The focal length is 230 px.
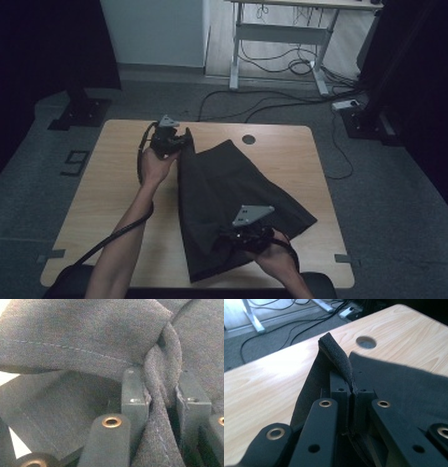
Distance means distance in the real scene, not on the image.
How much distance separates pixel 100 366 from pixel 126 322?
0.082ft

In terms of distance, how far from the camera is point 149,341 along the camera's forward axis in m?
0.11

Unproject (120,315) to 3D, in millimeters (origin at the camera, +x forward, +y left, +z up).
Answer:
(111, -5, 32)

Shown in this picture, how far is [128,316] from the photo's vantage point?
0.364ft

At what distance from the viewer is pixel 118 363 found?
0.392 feet

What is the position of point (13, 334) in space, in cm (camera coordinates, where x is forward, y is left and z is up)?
(10.8, 4.4, 2.2)

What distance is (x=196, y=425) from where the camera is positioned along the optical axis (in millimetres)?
77

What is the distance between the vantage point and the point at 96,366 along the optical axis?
11.7cm

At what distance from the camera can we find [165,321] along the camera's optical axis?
0.364 feet

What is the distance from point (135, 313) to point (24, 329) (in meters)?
0.05

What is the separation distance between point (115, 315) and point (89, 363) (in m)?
0.03

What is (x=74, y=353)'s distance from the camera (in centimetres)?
11.5

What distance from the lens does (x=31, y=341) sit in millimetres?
109

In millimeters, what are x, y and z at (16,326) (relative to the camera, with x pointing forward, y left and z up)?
(108, 42, 25)

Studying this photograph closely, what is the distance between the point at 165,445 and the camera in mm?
76
